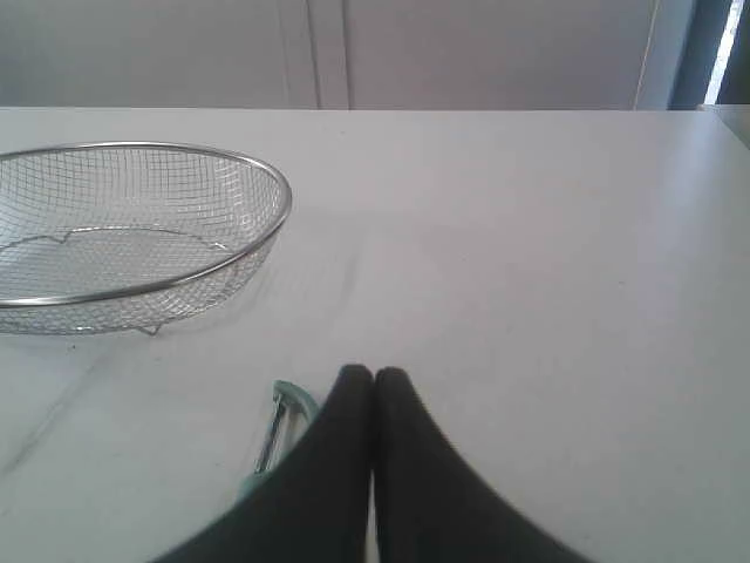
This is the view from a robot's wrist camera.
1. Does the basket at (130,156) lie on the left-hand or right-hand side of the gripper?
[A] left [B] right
[A] left
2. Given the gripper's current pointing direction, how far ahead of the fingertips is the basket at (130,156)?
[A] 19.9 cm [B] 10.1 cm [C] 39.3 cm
[C] 39.3 cm
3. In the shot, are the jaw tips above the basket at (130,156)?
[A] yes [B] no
[B] no
